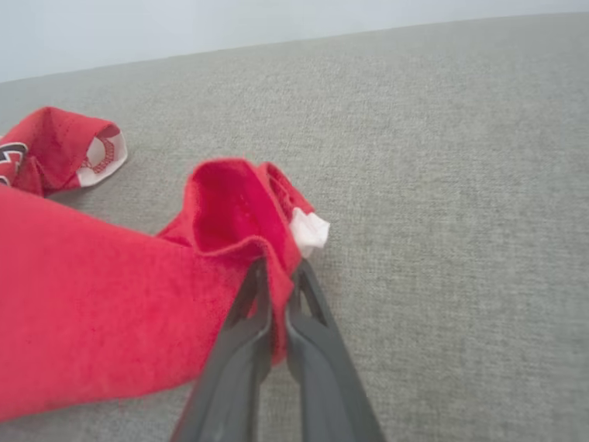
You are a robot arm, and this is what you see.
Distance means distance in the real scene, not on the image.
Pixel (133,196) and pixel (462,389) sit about 17.3 cm from each other.
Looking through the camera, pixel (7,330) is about 11.6 cm away.
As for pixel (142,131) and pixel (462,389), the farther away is pixel (142,131).
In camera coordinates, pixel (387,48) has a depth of 26.5 cm.
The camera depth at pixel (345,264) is 14.2 cm.
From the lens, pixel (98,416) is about 12.4 cm away.
